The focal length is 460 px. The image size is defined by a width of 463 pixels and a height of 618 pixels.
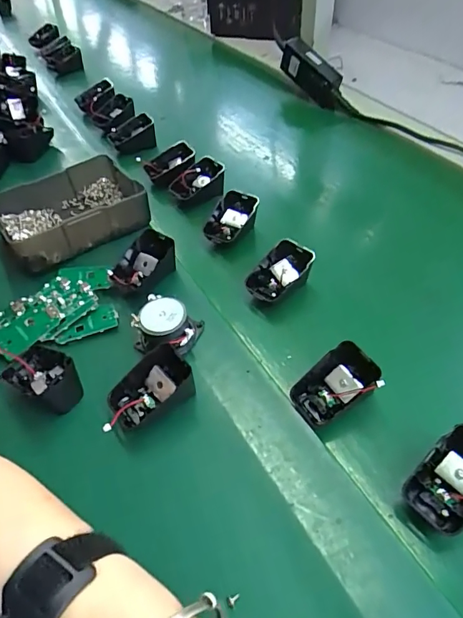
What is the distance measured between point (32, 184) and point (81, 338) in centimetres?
23.4

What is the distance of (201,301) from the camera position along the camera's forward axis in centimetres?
48.2

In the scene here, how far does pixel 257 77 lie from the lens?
104.8 cm

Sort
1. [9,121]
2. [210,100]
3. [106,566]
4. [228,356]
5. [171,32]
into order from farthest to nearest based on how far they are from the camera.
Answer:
[210,100]
[171,32]
[9,121]
[228,356]
[106,566]

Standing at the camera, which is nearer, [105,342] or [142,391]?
[142,391]

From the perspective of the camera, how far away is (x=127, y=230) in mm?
538

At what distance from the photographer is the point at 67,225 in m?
0.486

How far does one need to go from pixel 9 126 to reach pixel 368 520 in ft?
2.310

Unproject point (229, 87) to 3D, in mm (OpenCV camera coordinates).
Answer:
(-4, -575, 1183)

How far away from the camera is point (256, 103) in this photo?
1159mm

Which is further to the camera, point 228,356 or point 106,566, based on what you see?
point 228,356

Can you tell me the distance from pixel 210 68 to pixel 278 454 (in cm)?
109.6

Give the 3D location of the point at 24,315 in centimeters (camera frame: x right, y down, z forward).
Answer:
(-20.3, 0.6, 44.8)

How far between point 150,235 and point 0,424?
230 mm

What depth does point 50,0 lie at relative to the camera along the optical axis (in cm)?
169.5

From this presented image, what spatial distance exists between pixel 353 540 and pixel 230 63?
106.6cm

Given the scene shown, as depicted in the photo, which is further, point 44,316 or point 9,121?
point 9,121

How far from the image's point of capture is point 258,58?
3.208ft

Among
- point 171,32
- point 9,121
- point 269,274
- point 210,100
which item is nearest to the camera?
point 269,274

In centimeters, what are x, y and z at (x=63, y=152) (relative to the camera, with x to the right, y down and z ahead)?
(-25.8, -24.1, 70.0)

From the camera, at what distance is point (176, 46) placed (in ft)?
3.850

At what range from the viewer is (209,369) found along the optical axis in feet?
1.341
